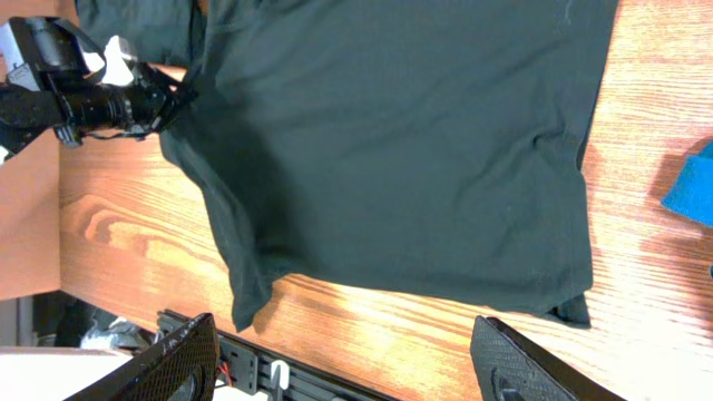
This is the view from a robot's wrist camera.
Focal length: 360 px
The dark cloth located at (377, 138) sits 44.5 centimetres from the camera.
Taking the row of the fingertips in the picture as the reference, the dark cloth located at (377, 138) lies above it.
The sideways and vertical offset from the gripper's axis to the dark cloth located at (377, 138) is 2.7 centimetres to the right and 4.5 centimetres down.
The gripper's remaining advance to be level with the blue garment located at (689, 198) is 19.7 centimetres.
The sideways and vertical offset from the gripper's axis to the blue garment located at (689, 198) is 27.4 centimetres to the right and 5.0 centimetres down.
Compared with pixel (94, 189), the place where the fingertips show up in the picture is lower.
